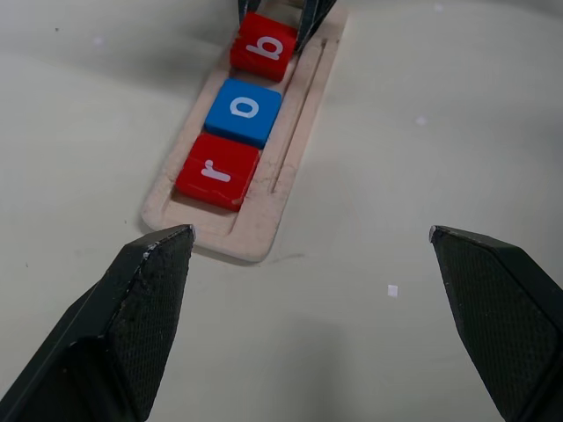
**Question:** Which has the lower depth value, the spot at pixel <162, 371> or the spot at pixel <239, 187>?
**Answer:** spot at pixel <162, 371>

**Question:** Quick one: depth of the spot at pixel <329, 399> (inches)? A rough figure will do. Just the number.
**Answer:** 5

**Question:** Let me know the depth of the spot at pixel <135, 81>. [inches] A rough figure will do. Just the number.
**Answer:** 7

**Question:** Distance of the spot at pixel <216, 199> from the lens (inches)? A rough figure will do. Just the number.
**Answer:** 6

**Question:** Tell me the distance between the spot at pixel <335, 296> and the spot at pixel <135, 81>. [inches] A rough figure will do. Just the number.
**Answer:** 6

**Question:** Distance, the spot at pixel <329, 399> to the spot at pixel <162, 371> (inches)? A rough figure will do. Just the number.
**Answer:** 3

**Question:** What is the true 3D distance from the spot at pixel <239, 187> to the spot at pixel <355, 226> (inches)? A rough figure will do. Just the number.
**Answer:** 2

